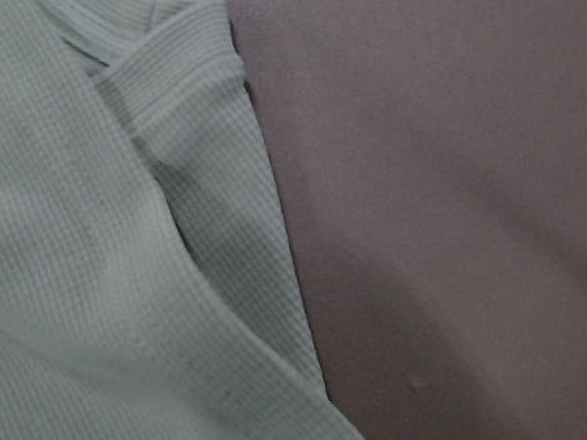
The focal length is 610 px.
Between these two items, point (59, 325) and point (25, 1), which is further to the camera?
point (25, 1)

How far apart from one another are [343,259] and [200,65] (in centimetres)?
6.6

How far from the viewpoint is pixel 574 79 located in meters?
0.17

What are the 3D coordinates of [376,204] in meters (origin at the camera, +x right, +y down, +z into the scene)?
(0.022, -0.004, 0.165)

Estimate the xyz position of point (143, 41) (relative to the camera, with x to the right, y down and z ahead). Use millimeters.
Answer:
(-42, -50, 172)

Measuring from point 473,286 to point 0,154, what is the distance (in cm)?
13.7

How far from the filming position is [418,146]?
0.545ft

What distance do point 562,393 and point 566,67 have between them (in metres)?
0.09

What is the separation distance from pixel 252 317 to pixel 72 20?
10.3cm

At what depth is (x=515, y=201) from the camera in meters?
0.16

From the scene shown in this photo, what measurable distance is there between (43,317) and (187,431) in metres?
0.05

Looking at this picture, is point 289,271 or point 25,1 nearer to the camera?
point 289,271

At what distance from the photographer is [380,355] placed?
0.16 m

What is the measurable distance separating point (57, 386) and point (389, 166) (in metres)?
0.11

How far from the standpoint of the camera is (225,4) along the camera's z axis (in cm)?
17.4

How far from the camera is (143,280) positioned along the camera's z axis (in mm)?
155

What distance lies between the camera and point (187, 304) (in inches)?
5.86

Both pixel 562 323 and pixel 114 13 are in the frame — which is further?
pixel 114 13

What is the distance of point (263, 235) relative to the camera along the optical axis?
162mm

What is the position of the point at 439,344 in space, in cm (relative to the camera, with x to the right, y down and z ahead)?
(3.8, 3.2, 15.8)

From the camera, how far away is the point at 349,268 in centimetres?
16.3
